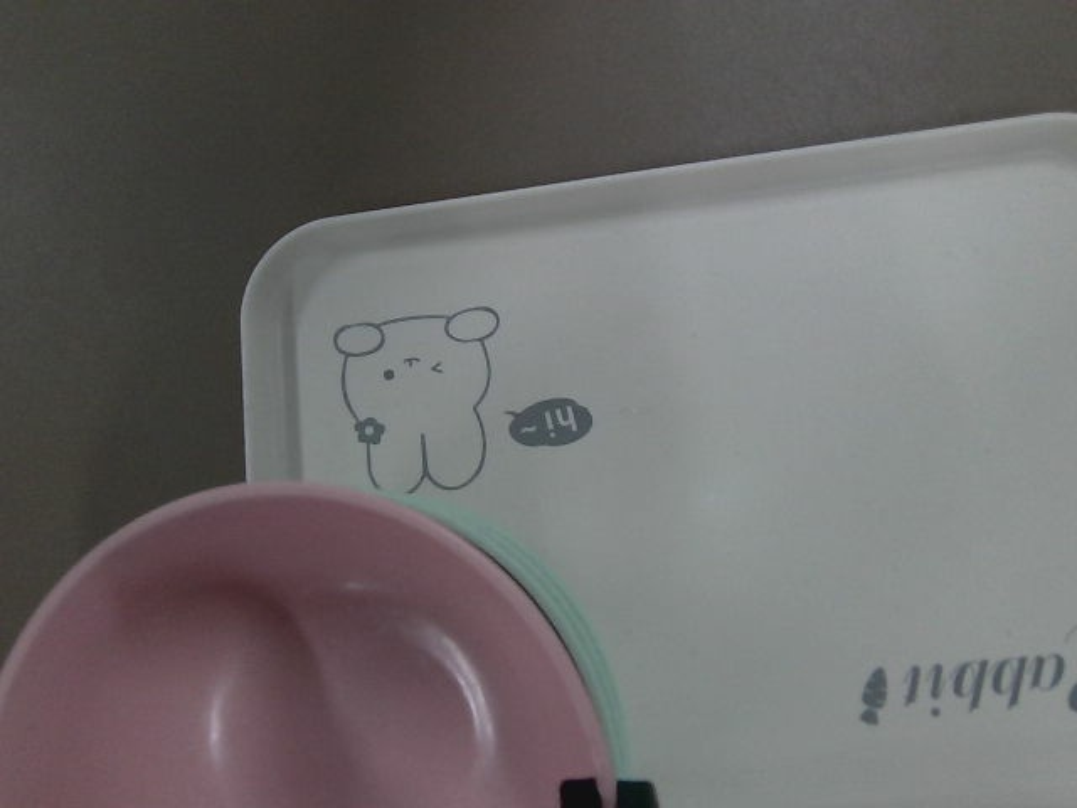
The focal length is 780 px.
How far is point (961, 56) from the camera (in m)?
0.266
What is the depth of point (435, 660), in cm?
22.1
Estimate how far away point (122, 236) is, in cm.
29.8
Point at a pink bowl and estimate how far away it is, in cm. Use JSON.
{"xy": [286, 672], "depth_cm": 22.1}
